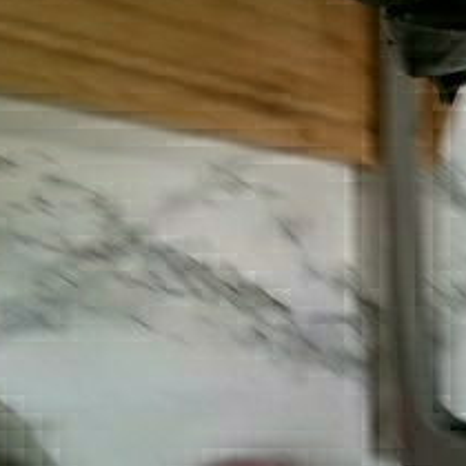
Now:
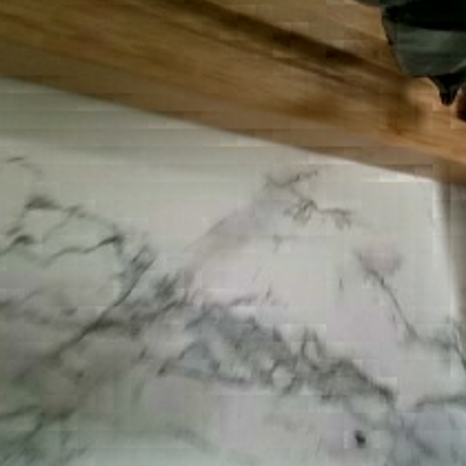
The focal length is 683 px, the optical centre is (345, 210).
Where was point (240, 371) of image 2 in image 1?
[178, 286]
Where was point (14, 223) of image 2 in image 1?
[35, 190]
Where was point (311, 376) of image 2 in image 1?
[229, 293]
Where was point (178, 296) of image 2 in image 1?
[141, 239]
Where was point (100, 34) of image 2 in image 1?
[90, 80]
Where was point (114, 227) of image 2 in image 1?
[100, 194]
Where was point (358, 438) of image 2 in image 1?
[259, 334]
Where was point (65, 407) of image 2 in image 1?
[64, 298]
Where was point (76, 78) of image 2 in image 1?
[77, 104]
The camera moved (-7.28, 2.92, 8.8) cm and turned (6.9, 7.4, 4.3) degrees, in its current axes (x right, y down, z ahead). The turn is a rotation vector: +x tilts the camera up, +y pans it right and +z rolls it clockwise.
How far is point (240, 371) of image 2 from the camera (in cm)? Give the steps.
Match in image 1: (178, 286)
Lens distortion: small
Without the rotation = (178, 286) rotated by (-6.9, -7.4, -4.3) degrees = (86, 393)
Parallax in x = 86 − 240 = -154 px
Pixels from centre = 86 − 345 = -259 px
Depth = (focal length × move right − pixels from centre × move ahead) / parallax = (683 × (-7.28) − (-259) × 8.8) / (-154) = (-4972.24 − (-2279.2)) / (-154) = -2693.04 / (-154) = 17.5 cm
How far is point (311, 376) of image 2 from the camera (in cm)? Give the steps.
Match in image 1: (229, 293)
Lens distortion: small
Without the rotation = (229, 293) rotated by (-6.9, -7.4, -4.3) degrees = (142, 395)
Parallax in x = 142 − 311 = -169 px
Pixels from centre = 142 − 345 = -203 px
Depth = (focal length × move right − pixels from centre × move ahead) / parallax = (683 × (-7.28) − (-203) × 8.8) / (-169) = (-4972.24 − (-1786.4)) / (-169) = -3185.84 / (-169) = 18.9 cm
